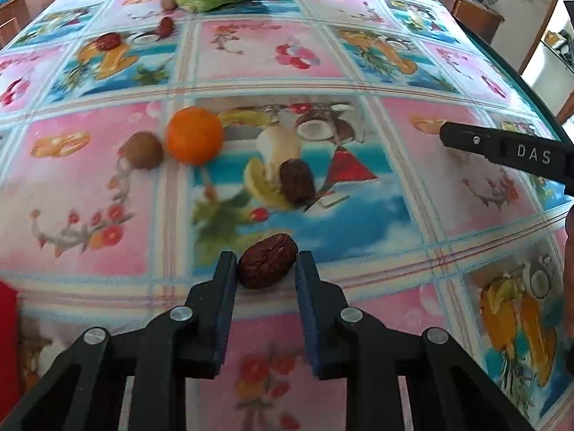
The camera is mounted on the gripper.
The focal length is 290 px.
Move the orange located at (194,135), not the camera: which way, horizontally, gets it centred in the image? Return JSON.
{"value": "right"}

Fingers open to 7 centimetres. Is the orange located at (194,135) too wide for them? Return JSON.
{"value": false}

